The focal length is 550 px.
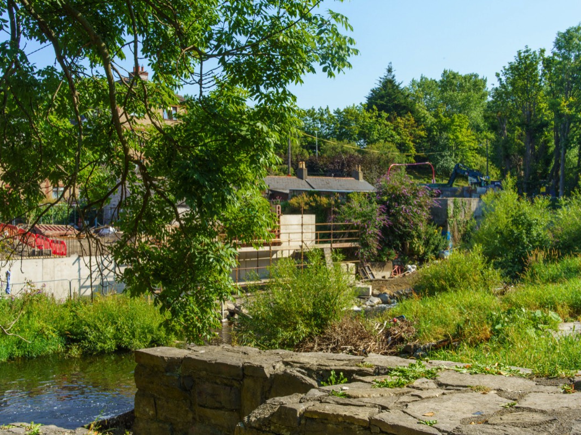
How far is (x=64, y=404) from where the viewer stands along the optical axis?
31.4ft

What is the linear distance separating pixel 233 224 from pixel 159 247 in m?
0.97

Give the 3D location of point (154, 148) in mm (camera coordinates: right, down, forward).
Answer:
(-1623, -825, 6646)

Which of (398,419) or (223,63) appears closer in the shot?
(398,419)

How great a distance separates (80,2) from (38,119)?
1.49 m

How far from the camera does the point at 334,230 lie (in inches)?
896

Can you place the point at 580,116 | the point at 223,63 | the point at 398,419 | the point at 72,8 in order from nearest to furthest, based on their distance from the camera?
the point at 398,419, the point at 72,8, the point at 223,63, the point at 580,116

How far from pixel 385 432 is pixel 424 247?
18.4 metres

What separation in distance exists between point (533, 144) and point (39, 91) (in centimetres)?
4081

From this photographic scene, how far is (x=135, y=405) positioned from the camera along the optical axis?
5.97 meters

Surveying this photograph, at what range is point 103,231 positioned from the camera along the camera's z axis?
23.6 m

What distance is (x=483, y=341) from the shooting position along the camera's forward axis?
7.35 meters

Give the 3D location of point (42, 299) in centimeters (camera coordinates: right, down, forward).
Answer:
(-593, 197, 1332)

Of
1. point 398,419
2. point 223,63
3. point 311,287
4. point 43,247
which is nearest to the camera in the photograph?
point 398,419

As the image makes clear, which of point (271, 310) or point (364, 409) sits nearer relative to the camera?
point (364, 409)

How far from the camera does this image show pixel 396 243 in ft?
69.1

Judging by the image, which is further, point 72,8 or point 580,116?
point 580,116

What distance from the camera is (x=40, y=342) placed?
40.4 feet

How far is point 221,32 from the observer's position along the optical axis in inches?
255

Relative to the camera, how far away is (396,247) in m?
21.2

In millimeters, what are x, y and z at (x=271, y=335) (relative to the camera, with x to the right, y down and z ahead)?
(-290, 1798, 8442)

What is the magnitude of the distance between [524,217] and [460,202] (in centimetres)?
742

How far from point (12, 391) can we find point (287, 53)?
812 centimetres
